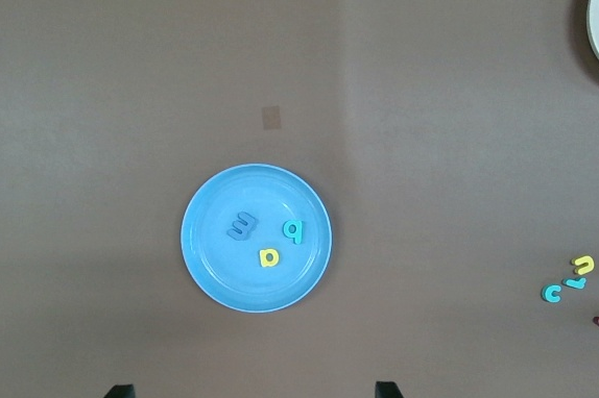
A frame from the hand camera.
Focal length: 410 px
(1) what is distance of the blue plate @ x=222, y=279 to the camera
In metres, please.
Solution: That's 0.554 m.
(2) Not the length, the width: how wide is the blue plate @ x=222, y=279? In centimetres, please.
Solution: Maybe 19.9 cm.
